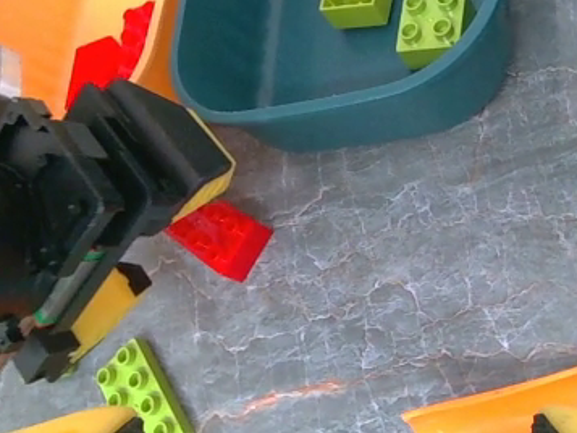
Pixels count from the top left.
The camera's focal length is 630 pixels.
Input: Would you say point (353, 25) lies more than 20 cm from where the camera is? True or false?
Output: true
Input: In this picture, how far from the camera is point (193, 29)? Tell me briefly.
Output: Point (193, 29) sits 31.8 cm from the camera.
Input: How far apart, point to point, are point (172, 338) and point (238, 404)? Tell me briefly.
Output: The real-world distance between point (172, 338) and point (238, 404) is approximately 5.7 cm.
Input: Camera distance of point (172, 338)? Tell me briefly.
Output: Point (172, 338) appears at a camera distance of 34.4 cm.
